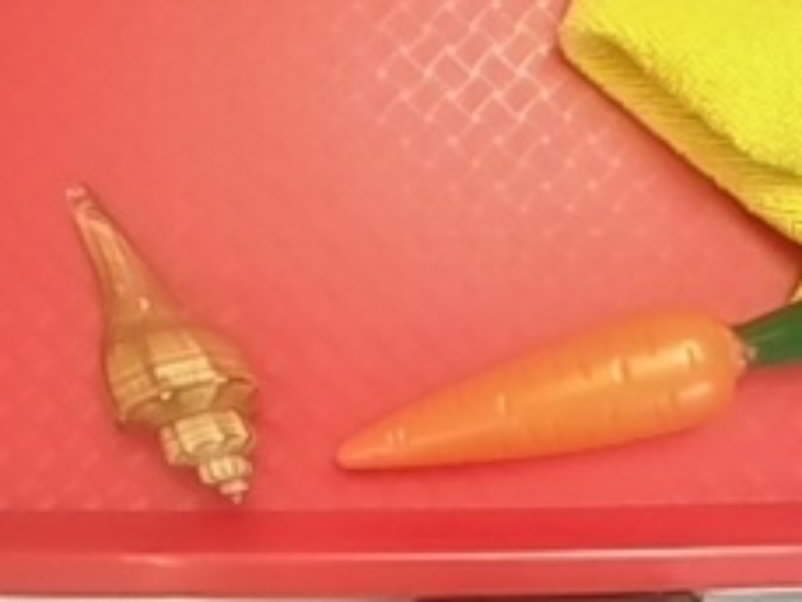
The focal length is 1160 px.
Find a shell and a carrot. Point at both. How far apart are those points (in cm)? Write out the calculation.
Shell: at (169, 348), depth ≈ 26.4 cm
Carrot: at (558, 400), depth ≈ 27.0 cm
Gap across the image ≈ 9.0 cm
Depth gap = 27.0 - 26.4 = 0.6 cm
Total distance = √(gap across the image² + depth gap²) = √(9.0² + 0.6²) = 9.0 cm
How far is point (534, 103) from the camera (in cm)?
29.3
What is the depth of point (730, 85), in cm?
25.5
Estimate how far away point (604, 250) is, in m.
0.290
